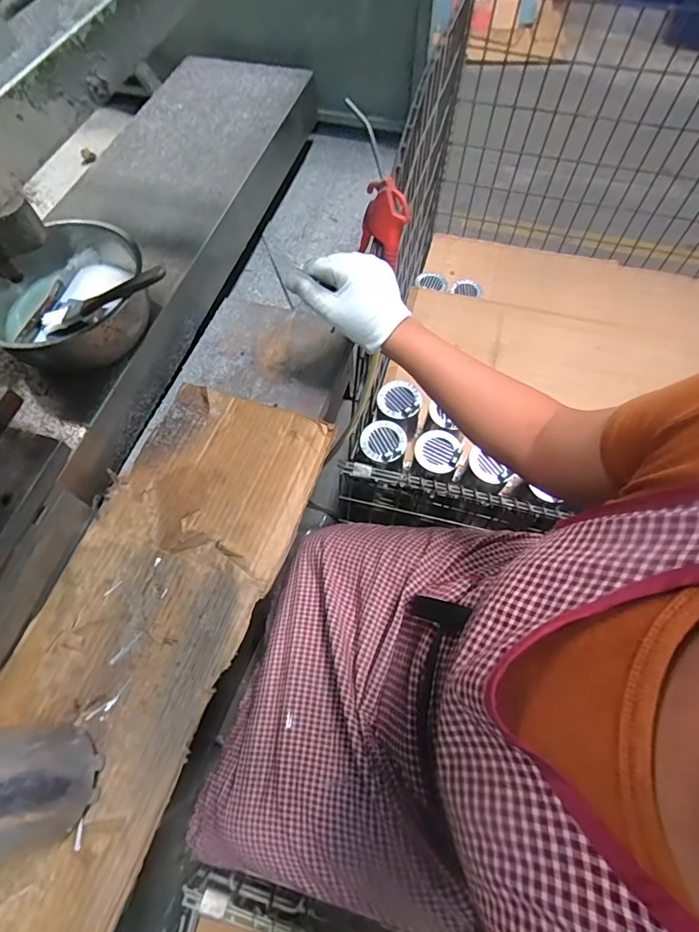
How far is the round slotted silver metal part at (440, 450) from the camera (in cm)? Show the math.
Edge pixels: (413, 452), (461, 452)
Physical size ≈ 8.8 cm
Size in pixels = 461 - 413 = 48 px
Focal length ≈ 460 px
Depth = focal length * physical size / size in pixels = 460 * 8.8 / 48 = 84.3 cm
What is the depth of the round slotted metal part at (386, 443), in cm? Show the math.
Edge pixels: (358, 443), (407, 443)
Physical size ≈ 9.4 cm
Size in pixels = 407 - 358 = 49 px
Depth = focal length * physical size / size in pixels = 460 * 9.4 / 49 = 88.2 cm
